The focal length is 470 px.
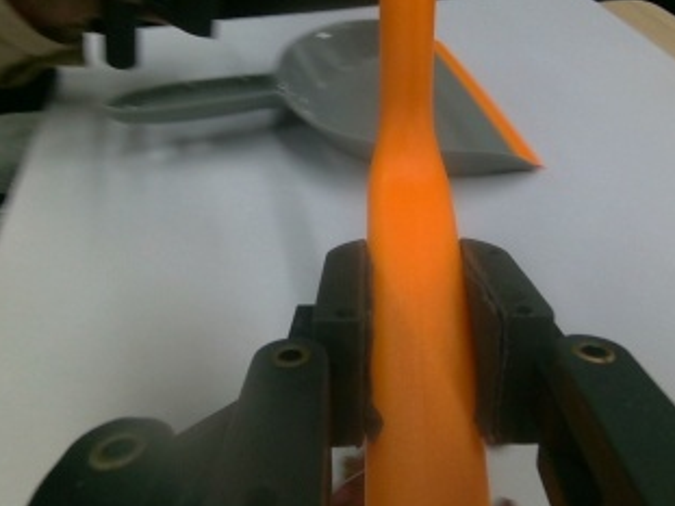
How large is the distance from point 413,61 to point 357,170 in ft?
0.663

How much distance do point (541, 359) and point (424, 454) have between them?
24mm

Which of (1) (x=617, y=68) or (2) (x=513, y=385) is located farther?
(1) (x=617, y=68)

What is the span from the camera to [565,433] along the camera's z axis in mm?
65

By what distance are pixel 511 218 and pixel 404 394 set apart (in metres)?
0.206

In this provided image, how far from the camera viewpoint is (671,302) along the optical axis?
0.717ft

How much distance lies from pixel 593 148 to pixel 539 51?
0.137 m

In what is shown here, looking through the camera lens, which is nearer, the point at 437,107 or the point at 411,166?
the point at 411,166

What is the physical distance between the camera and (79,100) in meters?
0.370

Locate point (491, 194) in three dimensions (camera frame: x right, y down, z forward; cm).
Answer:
(9.3, -3.5, 27.7)

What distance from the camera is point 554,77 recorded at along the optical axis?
1.185ft

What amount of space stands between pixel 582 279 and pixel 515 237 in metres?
0.041

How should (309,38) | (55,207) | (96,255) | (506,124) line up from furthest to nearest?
1. (309,38)
2. (506,124)
3. (55,207)
4. (96,255)

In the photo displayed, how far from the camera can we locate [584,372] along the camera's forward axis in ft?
0.206

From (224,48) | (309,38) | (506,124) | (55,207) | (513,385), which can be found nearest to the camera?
(513,385)

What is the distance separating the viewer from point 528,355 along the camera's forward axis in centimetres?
7.4

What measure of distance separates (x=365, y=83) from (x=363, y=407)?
32.4cm

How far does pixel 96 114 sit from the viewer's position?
35.6cm

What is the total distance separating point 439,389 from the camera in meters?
0.081

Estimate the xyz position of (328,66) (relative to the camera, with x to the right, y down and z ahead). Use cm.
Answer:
(-0.6, -14.4, 36.5)

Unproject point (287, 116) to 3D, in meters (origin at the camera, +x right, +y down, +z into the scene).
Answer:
(-0.035, -0.098, 0.341)

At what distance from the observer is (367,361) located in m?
0.082

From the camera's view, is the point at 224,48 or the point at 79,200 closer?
the point at 79,200
